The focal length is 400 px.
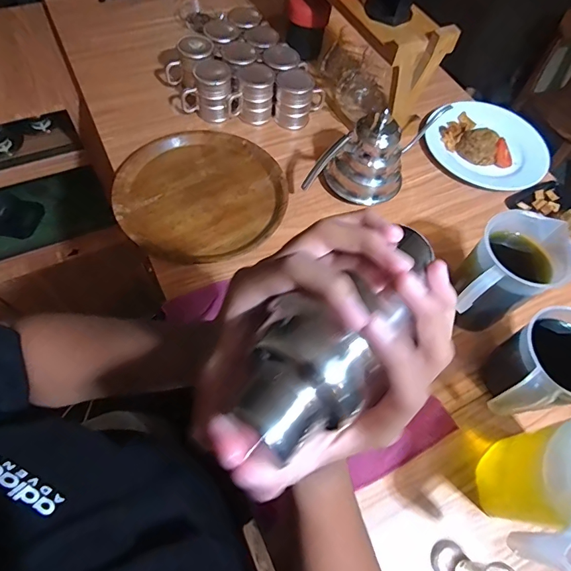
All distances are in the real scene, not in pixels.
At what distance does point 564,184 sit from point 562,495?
7.834ft

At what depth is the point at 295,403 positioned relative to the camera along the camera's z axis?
195 millimetres

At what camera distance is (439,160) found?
2.650 ft

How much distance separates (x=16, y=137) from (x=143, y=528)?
1.041 meters

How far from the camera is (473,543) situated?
49.2cm

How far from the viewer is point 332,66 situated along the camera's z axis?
858mm

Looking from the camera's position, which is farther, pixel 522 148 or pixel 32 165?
pixel 32 165

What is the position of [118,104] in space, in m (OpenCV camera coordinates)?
(-0.340, -0.369, 0.810)

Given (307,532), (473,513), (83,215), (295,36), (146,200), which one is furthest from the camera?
(83,215)

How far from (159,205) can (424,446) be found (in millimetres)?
554

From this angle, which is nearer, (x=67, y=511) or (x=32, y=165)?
(x=67, y=511)

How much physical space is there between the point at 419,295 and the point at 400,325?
0.071ft

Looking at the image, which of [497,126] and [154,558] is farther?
[497,126]

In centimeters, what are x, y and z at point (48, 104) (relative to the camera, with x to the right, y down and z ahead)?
(-49.5, -37.8, 82.8)

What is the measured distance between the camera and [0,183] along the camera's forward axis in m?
0.953

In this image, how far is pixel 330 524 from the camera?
329mm

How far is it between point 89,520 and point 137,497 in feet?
0.187

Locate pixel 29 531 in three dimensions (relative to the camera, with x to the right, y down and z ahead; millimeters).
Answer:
(-135, 130, 210)

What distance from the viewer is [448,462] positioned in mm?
531

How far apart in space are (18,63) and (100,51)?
0.170m

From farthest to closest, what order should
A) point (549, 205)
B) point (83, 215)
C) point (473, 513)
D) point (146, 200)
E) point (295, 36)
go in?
point (83, 215) > point (295, 36) > point (549, 205) > point (146, 200) > point (473, 513)

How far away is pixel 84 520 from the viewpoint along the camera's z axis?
23.6cm

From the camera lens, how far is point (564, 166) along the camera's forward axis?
217.7 centimetres
